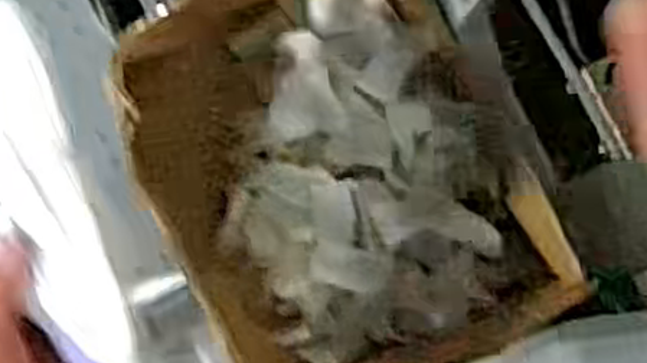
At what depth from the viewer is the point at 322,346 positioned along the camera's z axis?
794 millimetres

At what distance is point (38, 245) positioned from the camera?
1.758 feet

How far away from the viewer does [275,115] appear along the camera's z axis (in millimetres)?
791

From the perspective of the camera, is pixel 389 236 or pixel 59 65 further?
pixel 59 65

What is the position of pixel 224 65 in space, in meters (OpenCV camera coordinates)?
(-0.079, -0.093, 0.826)

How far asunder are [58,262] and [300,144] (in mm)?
290

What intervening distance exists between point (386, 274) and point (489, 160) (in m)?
0.113

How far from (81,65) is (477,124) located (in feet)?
1.083

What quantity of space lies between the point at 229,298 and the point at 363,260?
0.111 m

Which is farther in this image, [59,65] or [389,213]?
[59,65]

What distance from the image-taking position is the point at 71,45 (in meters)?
0.859

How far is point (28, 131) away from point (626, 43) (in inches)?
11.52

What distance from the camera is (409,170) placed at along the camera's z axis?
78.0cm

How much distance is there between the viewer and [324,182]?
77.9cm

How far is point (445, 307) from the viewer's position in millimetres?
800

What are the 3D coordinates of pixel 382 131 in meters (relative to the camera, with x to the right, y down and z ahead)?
(0.043, -0.037, 0.783)

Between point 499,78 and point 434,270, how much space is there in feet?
0.489

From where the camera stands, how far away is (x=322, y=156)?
0.794m

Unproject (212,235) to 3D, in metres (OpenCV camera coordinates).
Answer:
(-0.087, 0.042, 0.809)

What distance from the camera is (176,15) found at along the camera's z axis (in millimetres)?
728
